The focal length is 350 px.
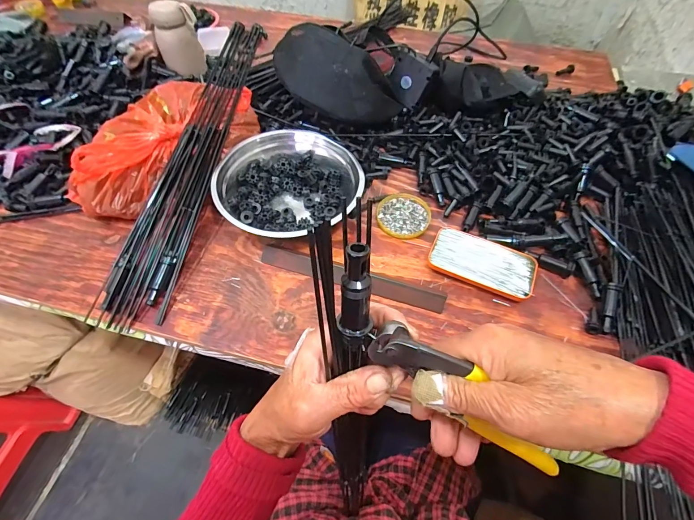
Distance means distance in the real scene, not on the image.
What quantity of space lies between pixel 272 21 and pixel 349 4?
2.807ft

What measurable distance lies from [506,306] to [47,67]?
1.037m

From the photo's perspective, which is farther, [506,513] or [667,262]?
[506,513]

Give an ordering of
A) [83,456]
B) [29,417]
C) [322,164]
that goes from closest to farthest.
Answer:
[322,164], [29,417], [83,456]

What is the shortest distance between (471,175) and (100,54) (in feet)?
2.778

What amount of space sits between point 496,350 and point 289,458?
0.188m

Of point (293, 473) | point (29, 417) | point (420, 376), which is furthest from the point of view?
point (29, 417)

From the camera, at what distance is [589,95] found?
0.726 meters

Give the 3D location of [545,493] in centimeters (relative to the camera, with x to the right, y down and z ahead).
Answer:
(53.0, 62.5, 93.3)

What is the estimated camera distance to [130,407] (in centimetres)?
104.0

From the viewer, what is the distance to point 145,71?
2.354 feet

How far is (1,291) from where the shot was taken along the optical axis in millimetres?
504

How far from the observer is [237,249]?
0.529 m

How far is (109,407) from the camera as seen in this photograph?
3.290 ft

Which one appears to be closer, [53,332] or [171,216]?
[171,216]

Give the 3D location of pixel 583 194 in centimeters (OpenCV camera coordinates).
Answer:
(39.5, -10.9, 58.3)

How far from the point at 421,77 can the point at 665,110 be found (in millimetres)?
497

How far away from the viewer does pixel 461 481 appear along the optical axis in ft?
1.721

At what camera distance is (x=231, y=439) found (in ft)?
0.890

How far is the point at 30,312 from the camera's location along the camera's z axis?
2.424 ft

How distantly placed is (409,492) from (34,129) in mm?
890

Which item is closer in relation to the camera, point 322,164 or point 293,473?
point 293,473

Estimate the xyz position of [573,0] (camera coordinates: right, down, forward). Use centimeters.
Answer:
(93.7, -107.2, 144.1)
